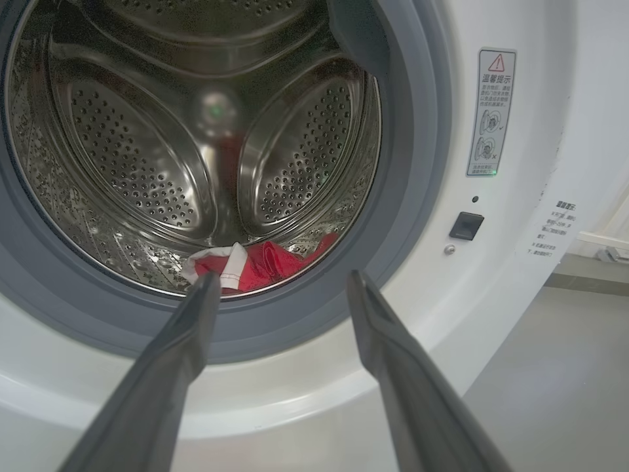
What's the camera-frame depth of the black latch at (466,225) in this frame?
262 millimeters, roughly.

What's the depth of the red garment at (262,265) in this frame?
370 millimeters, roughly.

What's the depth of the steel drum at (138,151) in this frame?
509 millimeters, roughly.

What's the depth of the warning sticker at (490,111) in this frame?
223 millimeters, roughly.

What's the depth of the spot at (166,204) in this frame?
556 millimeters, roughly.

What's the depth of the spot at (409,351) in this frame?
72 millimeters, roughly.

